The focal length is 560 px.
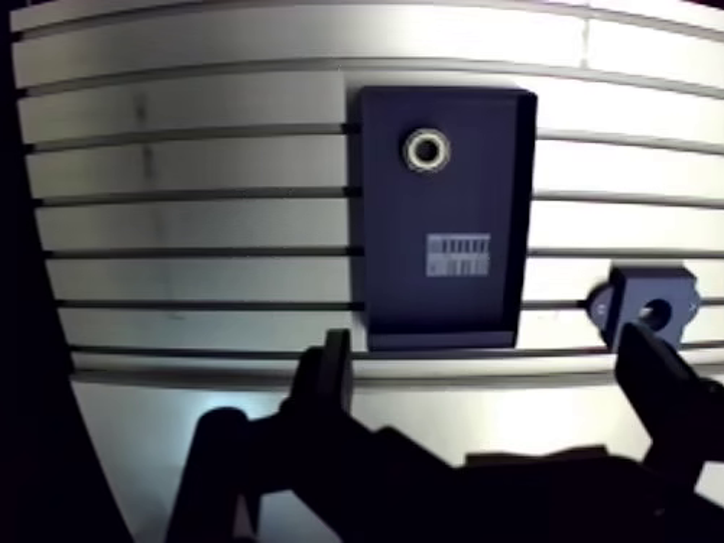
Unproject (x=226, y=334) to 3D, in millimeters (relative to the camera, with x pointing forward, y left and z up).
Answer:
(482, 121, -56)

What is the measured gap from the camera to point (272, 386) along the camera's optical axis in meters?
0.494

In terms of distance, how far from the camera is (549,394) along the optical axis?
1.626ft

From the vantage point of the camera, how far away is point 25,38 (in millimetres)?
378

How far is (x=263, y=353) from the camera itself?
1.623 feet

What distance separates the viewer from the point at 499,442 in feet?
1.706

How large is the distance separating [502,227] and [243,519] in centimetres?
37.1

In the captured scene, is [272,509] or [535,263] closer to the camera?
[535,263]

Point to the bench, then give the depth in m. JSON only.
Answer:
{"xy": [185, 217], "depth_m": 0.439}

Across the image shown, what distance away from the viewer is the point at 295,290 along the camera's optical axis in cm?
46.4

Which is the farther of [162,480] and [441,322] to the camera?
[162,480]

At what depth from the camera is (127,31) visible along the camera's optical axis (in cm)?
37.6

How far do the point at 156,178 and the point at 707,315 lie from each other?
1.712ft

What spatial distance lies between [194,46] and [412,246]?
232 millimetres

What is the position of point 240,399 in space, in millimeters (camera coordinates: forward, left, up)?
(495, 112, -117)

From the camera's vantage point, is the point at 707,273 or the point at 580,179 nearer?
the point at 580,179

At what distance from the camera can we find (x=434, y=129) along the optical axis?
15.77 inches

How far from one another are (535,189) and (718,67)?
0.657ft
